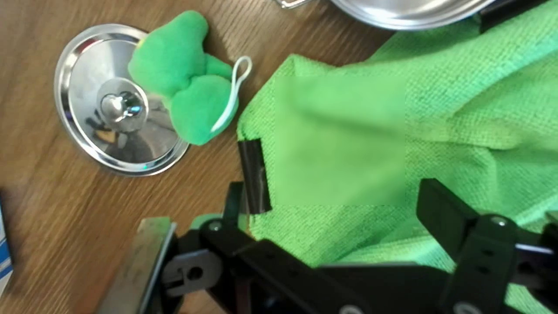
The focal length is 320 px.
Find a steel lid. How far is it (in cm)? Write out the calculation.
Location: (115, 118)
Endpoints: (85, 30), (141, 175)
Size in the image = sqrt((141 - 85)^2 + (175 - 30)^2) = 155 px
Physical size ≈ 9.9 cm
Depth = focal length * physical size / size in the image = 320 * 9.9 / 155 = 20.4 cm
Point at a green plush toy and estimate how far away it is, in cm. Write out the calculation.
Location: (177, 72)
Endpoints: (158, 28), (231, 118)
Size in the image = sqrt((231 - 158)^2 + (118 - 28)^2) = 116 px
Physical size ≈ 6.1 cm
Depth = focal length * physical size / size in the image = 320 * 6.1 / 116 = 16.8 cm
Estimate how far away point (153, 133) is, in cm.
21.7
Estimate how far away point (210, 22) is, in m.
0.189
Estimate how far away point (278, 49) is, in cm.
18.7
